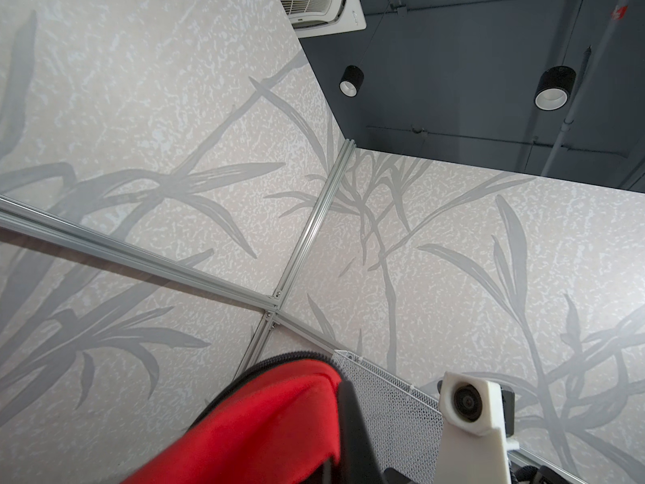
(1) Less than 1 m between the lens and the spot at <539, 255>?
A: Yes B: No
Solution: A: Yes
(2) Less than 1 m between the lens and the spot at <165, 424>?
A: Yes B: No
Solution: A: Yes
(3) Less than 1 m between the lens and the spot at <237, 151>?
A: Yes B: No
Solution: A: Yes
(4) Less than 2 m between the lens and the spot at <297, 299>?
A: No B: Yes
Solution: B: Yes
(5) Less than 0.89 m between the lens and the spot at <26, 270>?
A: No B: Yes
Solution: B: Yes
